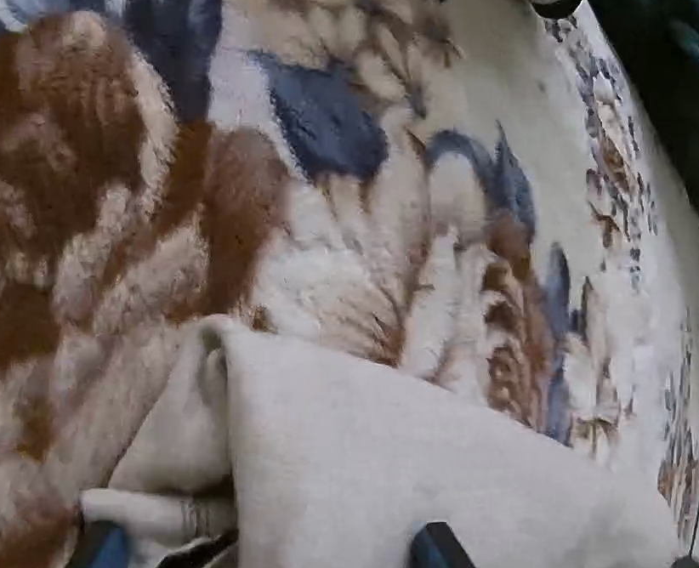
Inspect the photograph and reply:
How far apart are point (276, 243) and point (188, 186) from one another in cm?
2.9

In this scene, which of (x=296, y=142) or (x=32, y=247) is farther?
(x=296, y=142)

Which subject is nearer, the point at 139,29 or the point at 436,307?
the point at 139,29

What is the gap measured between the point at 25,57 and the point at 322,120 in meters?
0.086

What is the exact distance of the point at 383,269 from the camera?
0.528ft

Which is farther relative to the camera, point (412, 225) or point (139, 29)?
point (412, 225)

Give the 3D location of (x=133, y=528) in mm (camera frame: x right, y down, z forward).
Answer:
(-43, 49, 89)

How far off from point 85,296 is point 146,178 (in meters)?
0.030

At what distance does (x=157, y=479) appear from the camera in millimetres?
95

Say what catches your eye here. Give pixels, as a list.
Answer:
- small cream garment (348, 494)

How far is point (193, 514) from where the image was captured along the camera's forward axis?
0.096 m

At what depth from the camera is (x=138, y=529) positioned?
0.089 meters

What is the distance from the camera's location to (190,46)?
11.9 cm

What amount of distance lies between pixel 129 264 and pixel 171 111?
0.039 m

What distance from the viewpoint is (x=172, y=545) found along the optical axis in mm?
92

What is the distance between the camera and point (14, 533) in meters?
0.076

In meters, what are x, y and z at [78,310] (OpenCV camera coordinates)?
(-0.055, 0.004, 0.094)

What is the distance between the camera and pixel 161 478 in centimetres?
9.5
